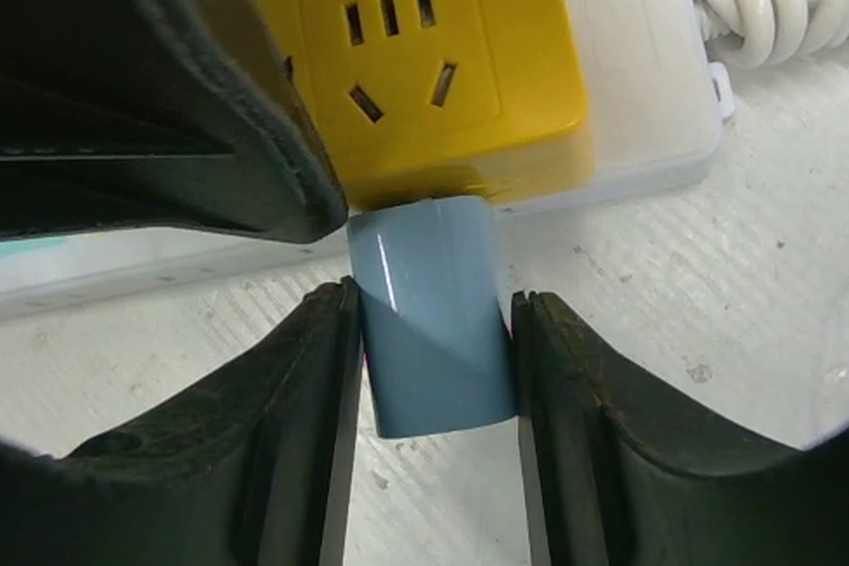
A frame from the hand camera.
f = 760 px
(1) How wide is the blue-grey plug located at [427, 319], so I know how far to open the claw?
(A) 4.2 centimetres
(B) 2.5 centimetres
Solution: B
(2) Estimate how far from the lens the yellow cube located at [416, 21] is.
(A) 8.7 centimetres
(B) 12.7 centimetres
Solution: B
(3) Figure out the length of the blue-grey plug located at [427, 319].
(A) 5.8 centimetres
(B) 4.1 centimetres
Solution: B
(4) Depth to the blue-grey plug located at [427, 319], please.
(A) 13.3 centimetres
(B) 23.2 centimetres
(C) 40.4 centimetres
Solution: A
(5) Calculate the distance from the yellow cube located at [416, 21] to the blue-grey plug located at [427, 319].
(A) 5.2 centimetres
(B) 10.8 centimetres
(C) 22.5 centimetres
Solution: A
